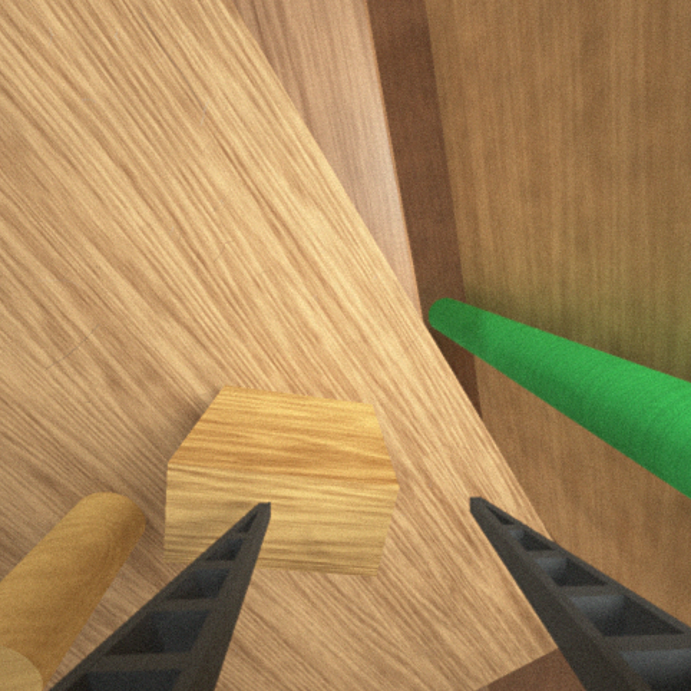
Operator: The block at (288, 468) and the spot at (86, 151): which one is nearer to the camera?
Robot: The block at (288, 468) is in front.
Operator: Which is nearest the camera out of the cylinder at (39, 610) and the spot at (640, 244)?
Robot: The cylinder at (39, 610) is in front.
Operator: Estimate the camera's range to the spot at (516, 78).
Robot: 477 millimetres.
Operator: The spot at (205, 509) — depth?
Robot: It's 122 millimetres away.
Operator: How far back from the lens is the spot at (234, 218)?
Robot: Maybe 161 millimetres.
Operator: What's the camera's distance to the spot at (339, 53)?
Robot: The spot at (339, 53) sits about 146 millimetres away.
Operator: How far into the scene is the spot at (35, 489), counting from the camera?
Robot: It's roughly 193 millimetres from the lens.
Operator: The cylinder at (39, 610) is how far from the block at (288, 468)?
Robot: Roughly 125 millimetres in a straight line.
